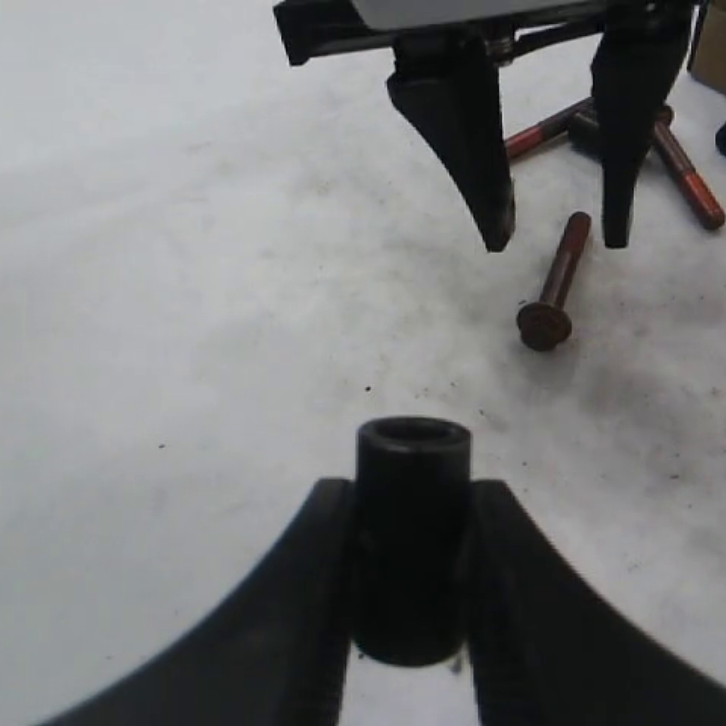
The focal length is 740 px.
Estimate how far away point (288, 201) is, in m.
0.343
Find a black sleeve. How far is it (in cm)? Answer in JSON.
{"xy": [413, 563], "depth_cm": 10.7}
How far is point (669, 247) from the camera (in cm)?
31.3
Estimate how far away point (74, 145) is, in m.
0.378
